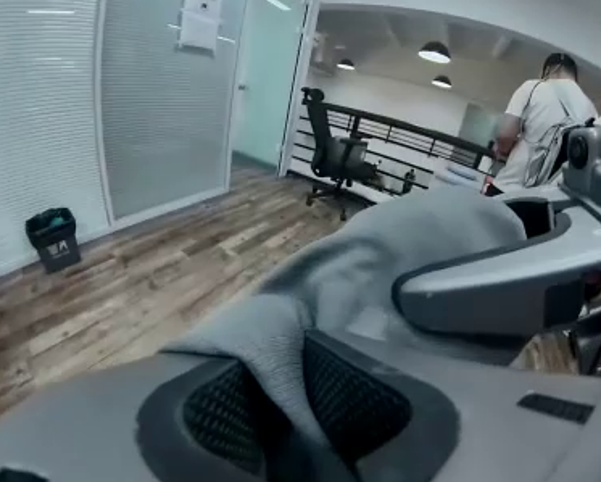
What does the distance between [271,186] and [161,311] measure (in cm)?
184.4

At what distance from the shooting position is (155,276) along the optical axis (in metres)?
1.222

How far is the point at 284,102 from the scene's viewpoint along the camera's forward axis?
244.7cm

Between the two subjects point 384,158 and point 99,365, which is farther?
point 384,158

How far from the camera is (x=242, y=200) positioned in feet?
7.155

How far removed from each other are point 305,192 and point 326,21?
100.65 inches

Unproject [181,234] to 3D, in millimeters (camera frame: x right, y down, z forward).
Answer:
(-826, -34, 1579)

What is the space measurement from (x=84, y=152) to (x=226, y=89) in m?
1.172

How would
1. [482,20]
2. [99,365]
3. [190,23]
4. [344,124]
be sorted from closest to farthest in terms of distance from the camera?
1. [99,365]
2. [190,23]
3. [482,20]
4. [344,124]

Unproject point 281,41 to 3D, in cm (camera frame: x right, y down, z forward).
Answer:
(-18.8, -205.1, 201.2)

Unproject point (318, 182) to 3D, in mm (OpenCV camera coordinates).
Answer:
(215, -694, 2842)

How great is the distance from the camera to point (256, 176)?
2751mm

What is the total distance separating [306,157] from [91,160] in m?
2.413

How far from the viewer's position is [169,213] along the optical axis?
175.4 centimetres

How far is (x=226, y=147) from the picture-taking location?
201.3 centimetres

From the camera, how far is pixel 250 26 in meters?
1.681

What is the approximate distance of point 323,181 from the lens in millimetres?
2793

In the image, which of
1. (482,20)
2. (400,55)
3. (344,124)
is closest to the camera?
(482,20)

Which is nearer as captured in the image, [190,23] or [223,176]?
[190,23]

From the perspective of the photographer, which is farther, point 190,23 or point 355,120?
point 355,120

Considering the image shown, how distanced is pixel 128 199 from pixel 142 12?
3.937 ft

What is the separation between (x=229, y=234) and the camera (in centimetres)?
169.4

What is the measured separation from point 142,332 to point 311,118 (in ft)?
6.666
